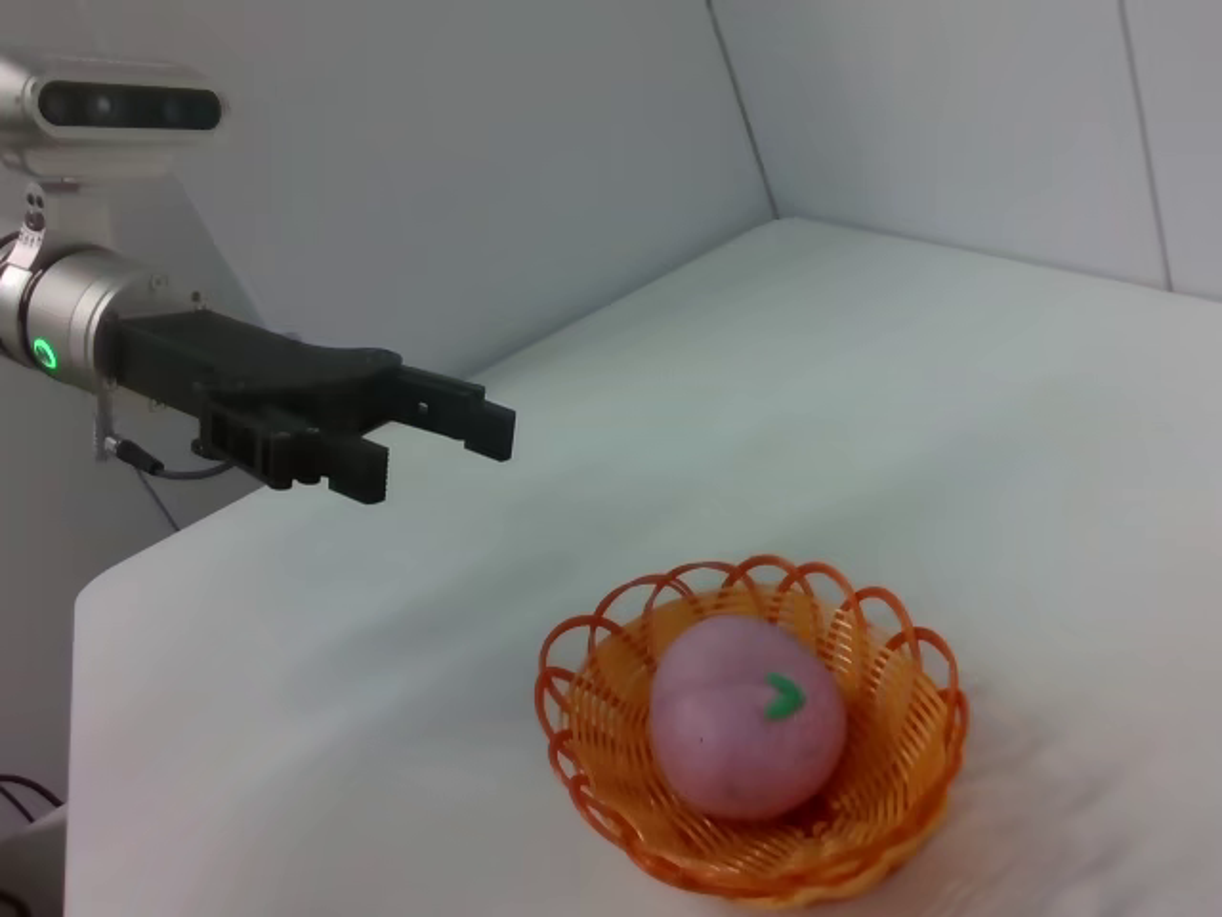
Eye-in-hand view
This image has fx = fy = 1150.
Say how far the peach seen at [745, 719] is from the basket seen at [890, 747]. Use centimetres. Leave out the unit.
5.2
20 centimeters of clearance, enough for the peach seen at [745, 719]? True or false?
True.
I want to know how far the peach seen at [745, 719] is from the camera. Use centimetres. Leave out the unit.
37.4
